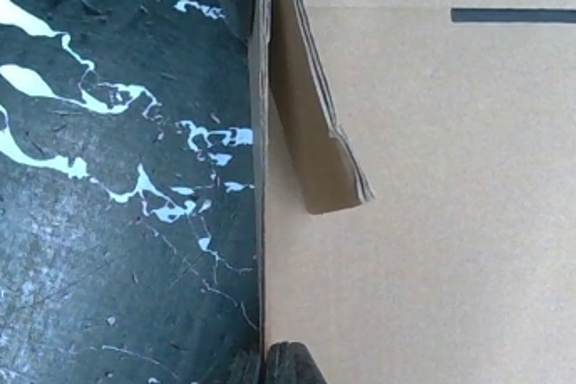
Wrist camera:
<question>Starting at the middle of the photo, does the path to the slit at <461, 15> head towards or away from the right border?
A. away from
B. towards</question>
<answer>B. towards</answer>
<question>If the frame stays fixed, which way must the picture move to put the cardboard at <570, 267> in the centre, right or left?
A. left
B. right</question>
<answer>A. left</answer>
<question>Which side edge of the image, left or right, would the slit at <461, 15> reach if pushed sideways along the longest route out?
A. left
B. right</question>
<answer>A. left</answer>
